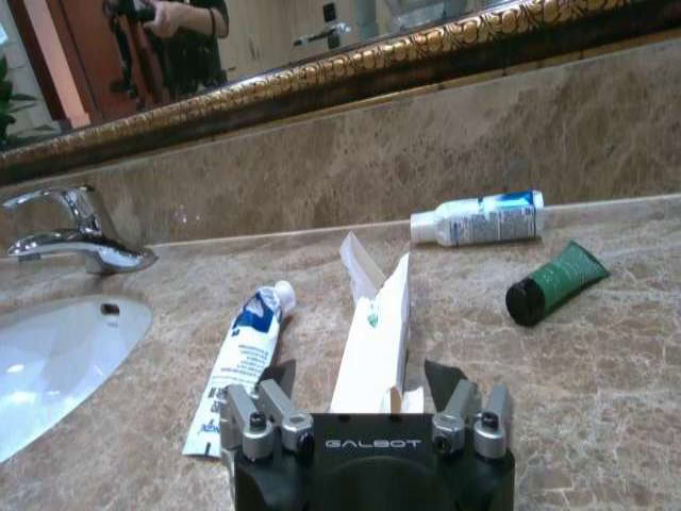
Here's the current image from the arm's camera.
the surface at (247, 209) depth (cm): 56.5
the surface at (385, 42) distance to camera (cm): 41.8
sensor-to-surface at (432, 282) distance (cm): 35.3
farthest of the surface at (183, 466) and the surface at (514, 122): surface at (514, 122)
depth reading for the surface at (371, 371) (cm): 23.4
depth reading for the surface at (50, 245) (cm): 50.4
